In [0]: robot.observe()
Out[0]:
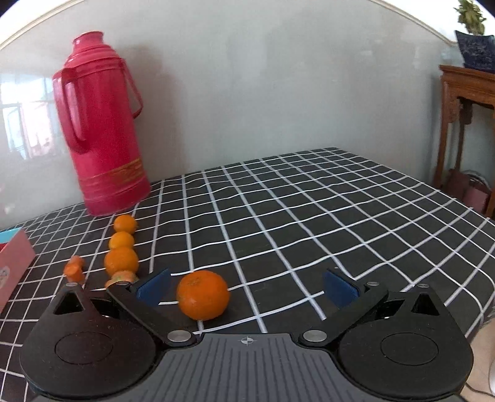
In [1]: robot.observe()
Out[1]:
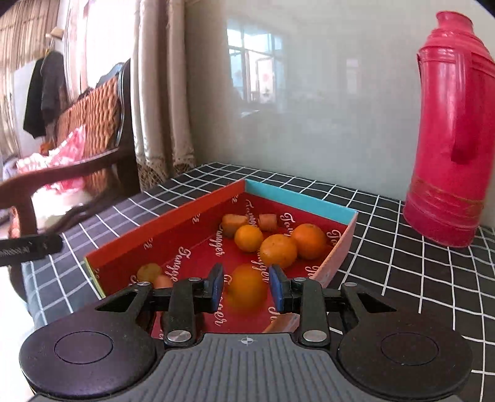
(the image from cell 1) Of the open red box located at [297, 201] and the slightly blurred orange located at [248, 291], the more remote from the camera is the open red box.
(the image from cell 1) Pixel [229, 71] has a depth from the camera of 0.51 metres.
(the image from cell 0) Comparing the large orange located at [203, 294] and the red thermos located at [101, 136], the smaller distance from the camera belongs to the large orange.
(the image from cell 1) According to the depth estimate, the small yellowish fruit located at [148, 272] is 0.21 metres from the camera.
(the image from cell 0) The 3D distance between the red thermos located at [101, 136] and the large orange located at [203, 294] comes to 0.33 metres.
